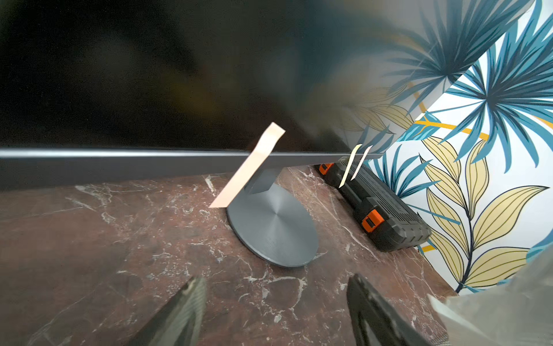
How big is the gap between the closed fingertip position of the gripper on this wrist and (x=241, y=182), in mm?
73

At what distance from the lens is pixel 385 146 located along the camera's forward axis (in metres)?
0.407

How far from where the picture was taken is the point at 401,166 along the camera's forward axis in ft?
2.487

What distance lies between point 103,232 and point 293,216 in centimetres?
29.8

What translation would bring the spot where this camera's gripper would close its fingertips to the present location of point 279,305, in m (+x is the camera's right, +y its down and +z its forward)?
(0.005, 0.119, 0.169)

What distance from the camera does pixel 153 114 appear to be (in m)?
0.077

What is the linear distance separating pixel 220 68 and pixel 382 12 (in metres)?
0.110

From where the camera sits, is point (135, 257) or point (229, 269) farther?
point (229, 269)

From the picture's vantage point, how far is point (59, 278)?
0.176 metres

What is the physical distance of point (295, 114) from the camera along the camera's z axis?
13.8cm

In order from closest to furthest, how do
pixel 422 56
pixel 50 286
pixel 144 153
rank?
pixel 144 153 → pixel 50 286 → pixel 422 56

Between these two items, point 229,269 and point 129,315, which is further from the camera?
point 229,269

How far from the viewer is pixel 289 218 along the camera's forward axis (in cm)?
39.2

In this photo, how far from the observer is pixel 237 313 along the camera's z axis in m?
0.230

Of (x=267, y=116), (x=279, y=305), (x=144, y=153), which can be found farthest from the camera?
(x=279, y=305)

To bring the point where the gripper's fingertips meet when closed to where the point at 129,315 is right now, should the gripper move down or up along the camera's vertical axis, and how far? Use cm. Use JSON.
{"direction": "down", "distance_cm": 7.6}

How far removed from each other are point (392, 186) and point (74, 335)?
0.889 metres

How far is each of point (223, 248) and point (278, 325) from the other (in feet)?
0.384

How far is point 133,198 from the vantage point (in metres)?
0.269

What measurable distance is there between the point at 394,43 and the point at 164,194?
1.083 feet

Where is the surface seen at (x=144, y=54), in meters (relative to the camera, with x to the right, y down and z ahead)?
(-0.043, -0.036, 0.063)

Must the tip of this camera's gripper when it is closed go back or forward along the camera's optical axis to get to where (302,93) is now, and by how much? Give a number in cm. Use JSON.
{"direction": "forward", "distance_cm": 3.1}

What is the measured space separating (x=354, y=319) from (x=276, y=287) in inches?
8.67

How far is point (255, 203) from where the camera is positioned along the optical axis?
371 millimetres

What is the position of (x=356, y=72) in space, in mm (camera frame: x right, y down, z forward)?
(62, -72, 148)

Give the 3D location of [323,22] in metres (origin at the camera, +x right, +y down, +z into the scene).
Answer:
(0.024, -0.071, 0.098)

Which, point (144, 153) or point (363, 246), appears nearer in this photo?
point (144, 153)
